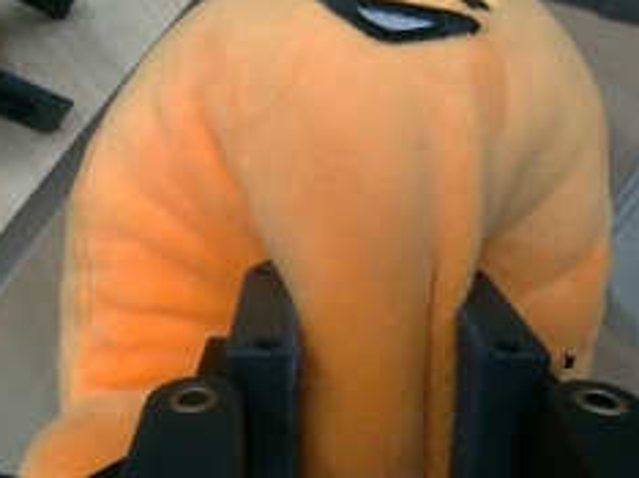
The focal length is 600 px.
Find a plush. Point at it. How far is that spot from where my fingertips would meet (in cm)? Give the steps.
Where the fingertips would meet: at (349, 315), depth ≈ 11.2 cm
Plush: at (353, 137), depth ≈ 8.6 cm
Ahead = object depth - fingertip depth = 8.6 - 11.2 = -2.6 cm
Right of the fingertips ≈ -0.1 cm
Down from the fingertips ≈ -2.7 cm
Distance = √(ahead² + right² + down²) = √((-2.6)² + (-0.1)² + (-2.7)²) = 3.7 cm
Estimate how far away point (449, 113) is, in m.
0.088
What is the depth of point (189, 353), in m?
0.111
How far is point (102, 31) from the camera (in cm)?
36.1
